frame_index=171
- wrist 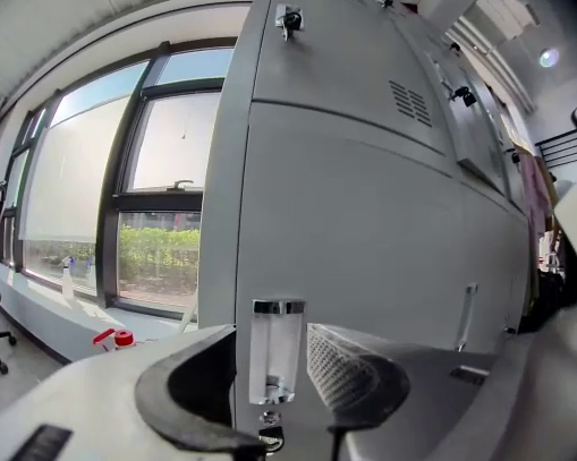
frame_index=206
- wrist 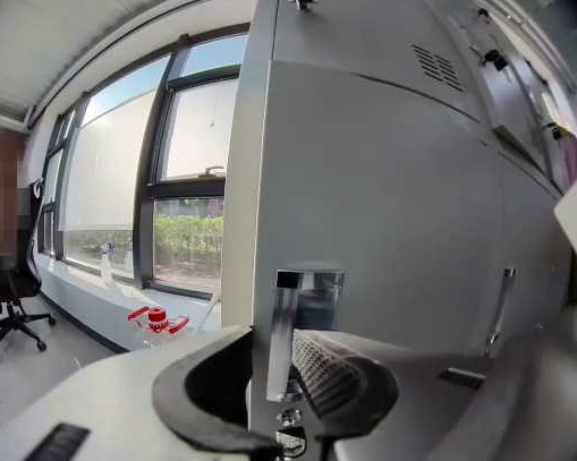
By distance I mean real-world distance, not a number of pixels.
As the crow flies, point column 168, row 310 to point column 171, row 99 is 1.476 m.
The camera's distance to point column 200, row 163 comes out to 0.954 m.
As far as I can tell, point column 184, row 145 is 0.966 m from the camera.
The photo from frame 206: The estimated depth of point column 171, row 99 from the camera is 0.956 m.
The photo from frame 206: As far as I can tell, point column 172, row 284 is 0.942 m from the camera.
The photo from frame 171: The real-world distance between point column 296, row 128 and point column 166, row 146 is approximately 1.168 m.
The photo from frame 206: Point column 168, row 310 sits 0.710 m from the camera.
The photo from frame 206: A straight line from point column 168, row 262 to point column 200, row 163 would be 0.697 m long.
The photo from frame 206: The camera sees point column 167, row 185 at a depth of 0.939 m.
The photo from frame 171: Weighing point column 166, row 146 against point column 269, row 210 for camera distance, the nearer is point column 269, row 210.
